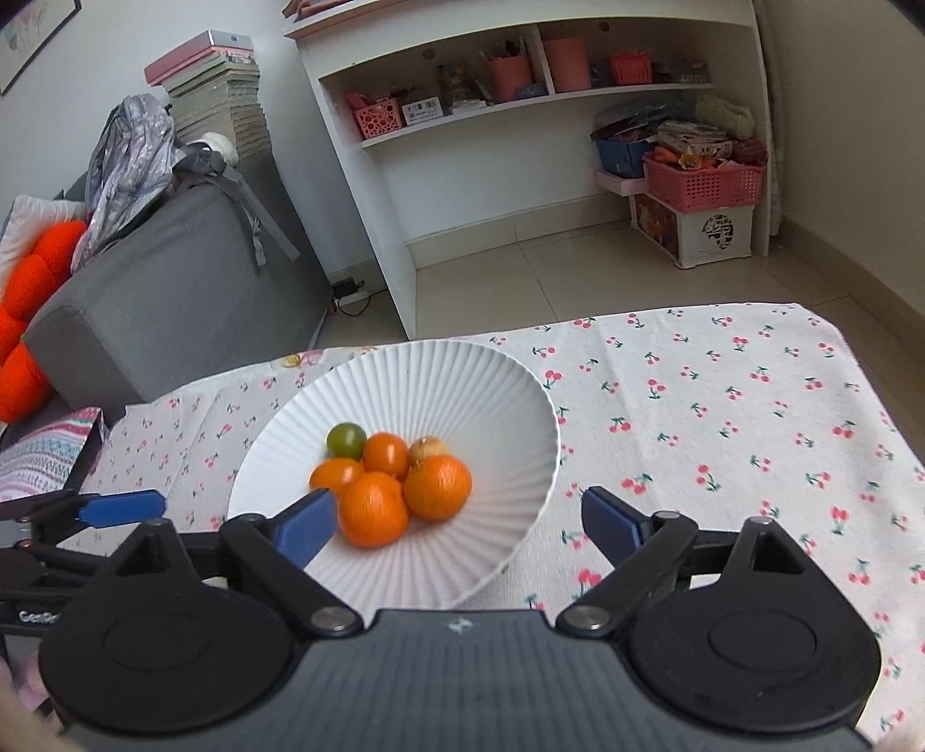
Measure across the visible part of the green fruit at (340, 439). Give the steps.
True span ~ 2.6 cm
Edge pixels: (326, 437), (365, 443)
Span in pixels = sqrt((365 - 326)**2 + (443 - 437)**2) = 39 px
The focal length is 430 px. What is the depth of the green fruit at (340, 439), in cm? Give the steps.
Depth = focal length * true span / span in pixels = 430 * 2.6 / 39 = 28.7 cm
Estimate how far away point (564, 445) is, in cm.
26.1
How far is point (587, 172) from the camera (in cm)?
113.7
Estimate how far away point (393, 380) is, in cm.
30.9
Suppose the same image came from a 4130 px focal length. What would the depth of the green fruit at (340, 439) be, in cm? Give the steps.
Depth = focal length * true span / span in pixels = 4130 * 2.6 / 39 = 275.3 cm
